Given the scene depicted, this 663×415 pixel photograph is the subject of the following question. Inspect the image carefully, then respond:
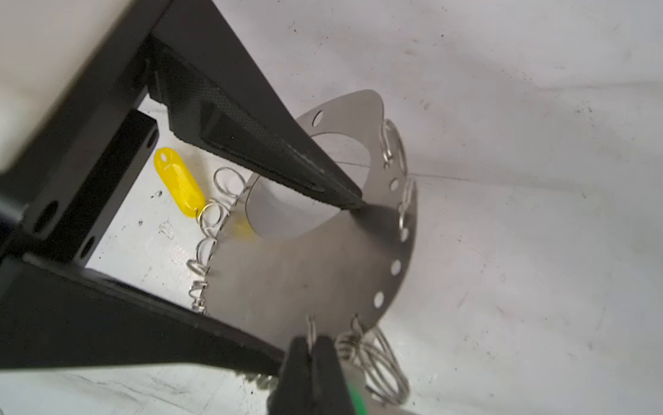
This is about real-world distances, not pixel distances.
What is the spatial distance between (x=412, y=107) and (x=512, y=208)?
0.240 feet

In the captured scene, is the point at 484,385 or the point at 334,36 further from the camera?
the point at 334,36

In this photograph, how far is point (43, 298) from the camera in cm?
8.4

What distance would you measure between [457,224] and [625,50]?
4.70 inches

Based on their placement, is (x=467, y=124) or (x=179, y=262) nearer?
(x=467, y=124)

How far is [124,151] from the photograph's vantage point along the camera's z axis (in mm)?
133

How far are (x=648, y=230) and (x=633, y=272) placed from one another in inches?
0.78

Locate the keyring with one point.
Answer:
[308,267]

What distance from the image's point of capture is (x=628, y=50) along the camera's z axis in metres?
0.206

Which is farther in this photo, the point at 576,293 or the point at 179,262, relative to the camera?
the point at 179,262

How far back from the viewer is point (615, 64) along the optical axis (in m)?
0.208

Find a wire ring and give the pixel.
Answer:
[312, 329]

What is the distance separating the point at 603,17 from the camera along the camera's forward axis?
209 mm

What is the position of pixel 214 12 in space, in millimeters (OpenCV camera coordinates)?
(-32, -51, 103)

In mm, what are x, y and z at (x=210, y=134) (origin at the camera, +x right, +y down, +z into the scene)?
(-46, -26, 146)

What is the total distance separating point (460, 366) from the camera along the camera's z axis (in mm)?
227

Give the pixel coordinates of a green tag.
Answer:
(360, 410)

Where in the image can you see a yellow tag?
(177, 181)

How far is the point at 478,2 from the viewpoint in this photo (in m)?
0.224

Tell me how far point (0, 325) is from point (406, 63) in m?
0.215

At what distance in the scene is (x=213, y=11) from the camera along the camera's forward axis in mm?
103
